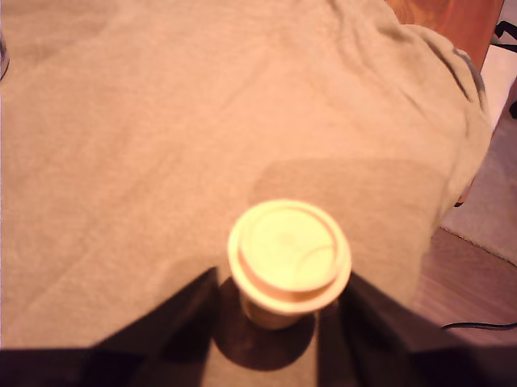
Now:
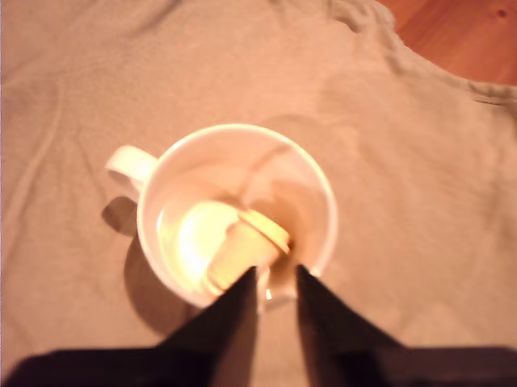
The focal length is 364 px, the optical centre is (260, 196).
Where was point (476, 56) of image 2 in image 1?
out of view
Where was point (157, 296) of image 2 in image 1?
out of view
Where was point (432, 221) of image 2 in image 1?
[206, 40]
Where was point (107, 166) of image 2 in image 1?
out of view
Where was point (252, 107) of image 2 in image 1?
out of view
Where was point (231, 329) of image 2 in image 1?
on the gripper
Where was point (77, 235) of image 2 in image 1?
out of view
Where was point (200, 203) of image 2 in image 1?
out of view
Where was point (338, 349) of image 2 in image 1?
on the gripper
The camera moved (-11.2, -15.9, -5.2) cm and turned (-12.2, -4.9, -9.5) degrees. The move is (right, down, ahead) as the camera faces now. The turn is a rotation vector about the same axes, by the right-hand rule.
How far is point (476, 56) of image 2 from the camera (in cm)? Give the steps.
Match in image 1: out of view, so can't triangulate
Depth ≈ 31.7 cm
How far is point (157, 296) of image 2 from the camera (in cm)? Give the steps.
Match in image 1: out of view, so can't triangulate
Depth ≈ 20.7 cm
